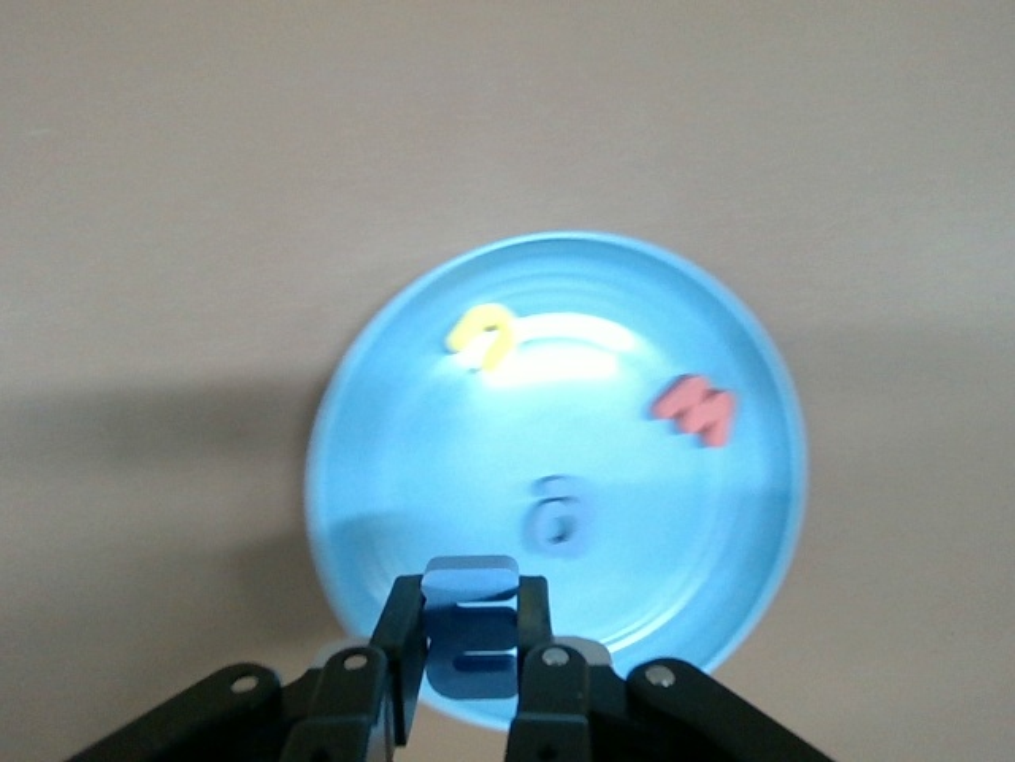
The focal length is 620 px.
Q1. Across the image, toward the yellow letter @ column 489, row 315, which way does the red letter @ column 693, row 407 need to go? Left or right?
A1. left

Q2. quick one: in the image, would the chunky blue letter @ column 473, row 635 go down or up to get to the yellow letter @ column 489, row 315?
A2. up

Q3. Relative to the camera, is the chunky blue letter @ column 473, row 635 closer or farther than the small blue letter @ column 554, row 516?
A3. closer

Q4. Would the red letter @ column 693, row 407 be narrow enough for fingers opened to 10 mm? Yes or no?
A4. no

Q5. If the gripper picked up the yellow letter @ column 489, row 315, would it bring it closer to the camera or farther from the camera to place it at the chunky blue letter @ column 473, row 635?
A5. closer

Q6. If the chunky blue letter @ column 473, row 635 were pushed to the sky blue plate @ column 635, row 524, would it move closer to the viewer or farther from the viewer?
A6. farther

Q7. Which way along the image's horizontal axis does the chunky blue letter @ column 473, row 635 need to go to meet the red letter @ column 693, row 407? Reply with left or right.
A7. right

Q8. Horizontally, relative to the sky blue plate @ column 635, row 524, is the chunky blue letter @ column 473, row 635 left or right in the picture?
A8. left

